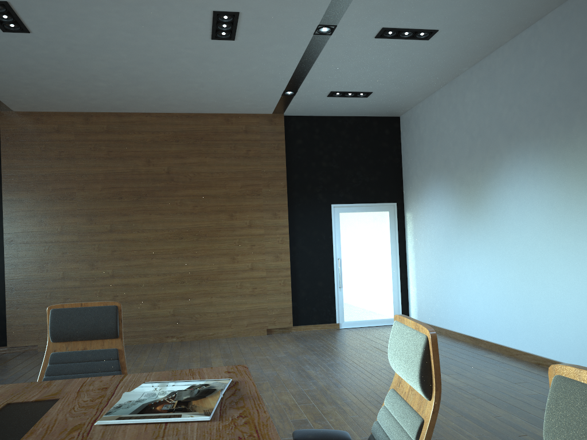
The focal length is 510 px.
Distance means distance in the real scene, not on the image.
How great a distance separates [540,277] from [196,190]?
5249mm

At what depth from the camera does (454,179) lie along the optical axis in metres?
7.28

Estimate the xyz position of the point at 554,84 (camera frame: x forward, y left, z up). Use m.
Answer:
(5.21, -2.68, 1.63)

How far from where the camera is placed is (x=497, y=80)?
6.18 m

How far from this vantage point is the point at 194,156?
8318 mm

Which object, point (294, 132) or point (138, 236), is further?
point (294, 132)

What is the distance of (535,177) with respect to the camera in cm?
556

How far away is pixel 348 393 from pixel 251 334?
3.80m

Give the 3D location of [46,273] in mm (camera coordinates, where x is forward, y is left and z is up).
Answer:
(7848, 3823, -466)

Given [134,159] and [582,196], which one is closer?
[582,196]

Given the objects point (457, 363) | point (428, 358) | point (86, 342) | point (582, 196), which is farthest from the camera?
point (457, 363)

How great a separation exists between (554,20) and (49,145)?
7.05 meters

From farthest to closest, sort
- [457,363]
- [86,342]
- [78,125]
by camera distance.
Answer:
[78,125]
[457,363]
[86,342]

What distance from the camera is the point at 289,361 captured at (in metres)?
6.31

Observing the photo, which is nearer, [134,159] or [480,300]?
[480,300]

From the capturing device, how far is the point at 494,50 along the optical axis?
6185 millimetres

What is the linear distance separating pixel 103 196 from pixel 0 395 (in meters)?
6.30

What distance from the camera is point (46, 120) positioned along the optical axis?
7.91 metres

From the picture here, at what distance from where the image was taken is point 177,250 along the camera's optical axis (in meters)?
8.23

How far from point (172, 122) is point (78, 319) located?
237 inches

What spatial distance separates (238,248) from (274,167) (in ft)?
4.92

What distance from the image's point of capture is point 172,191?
8.24 meters

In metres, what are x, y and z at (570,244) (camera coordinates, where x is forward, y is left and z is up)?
(5.08, -2.77, -0.01)
